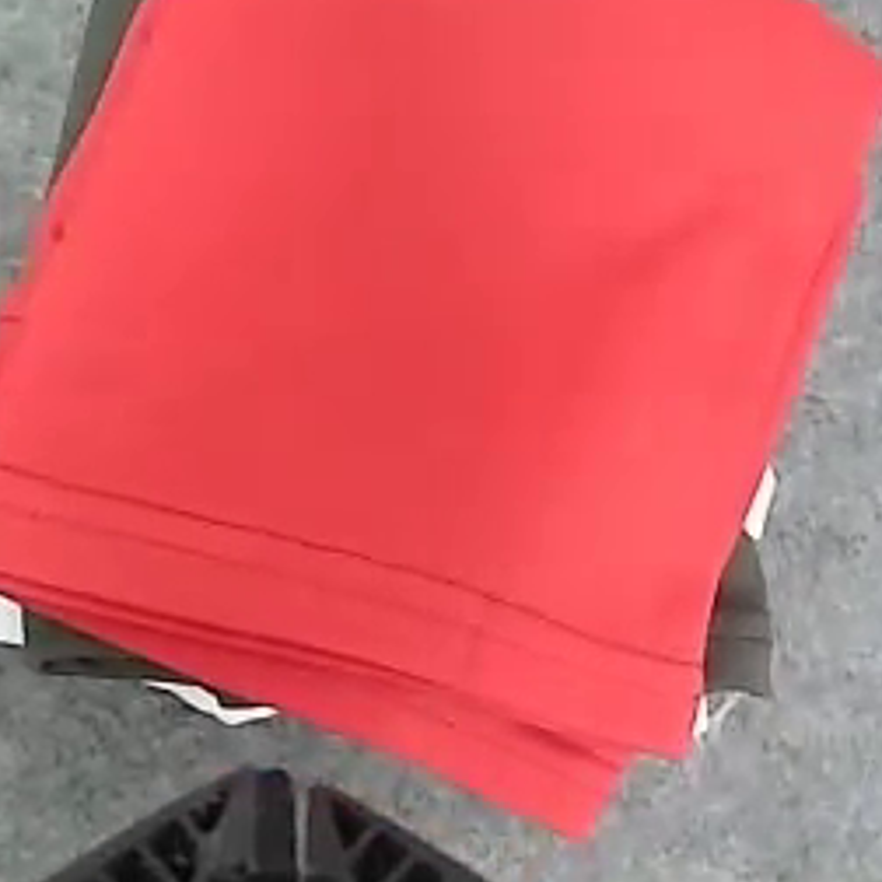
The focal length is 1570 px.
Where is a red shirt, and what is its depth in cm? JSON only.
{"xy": [425, 288], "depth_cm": 28.5}
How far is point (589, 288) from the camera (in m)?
0.296
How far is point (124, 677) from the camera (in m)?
0.291
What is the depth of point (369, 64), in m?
0.284
